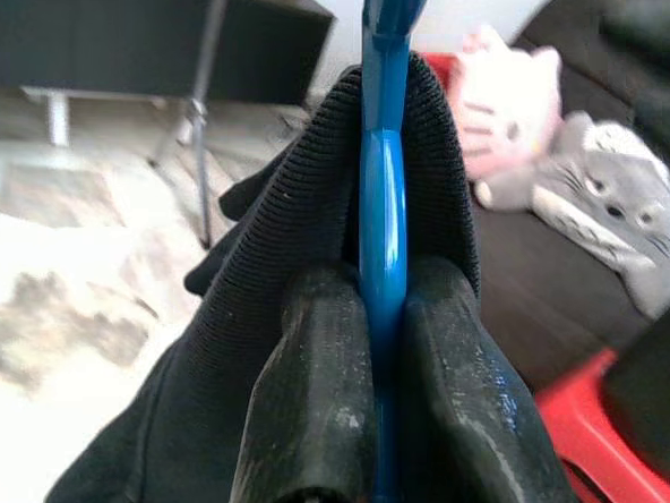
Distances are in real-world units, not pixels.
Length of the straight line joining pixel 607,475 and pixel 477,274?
81.8 centimetres.

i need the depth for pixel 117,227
116.4 centimetres.

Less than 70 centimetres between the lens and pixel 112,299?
No.

